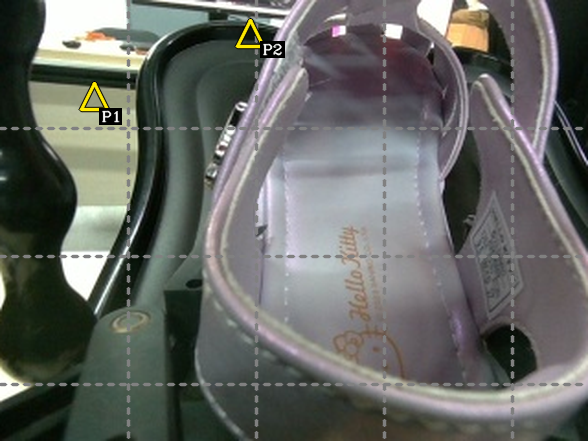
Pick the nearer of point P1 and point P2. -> point P2
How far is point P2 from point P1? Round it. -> 112 cm
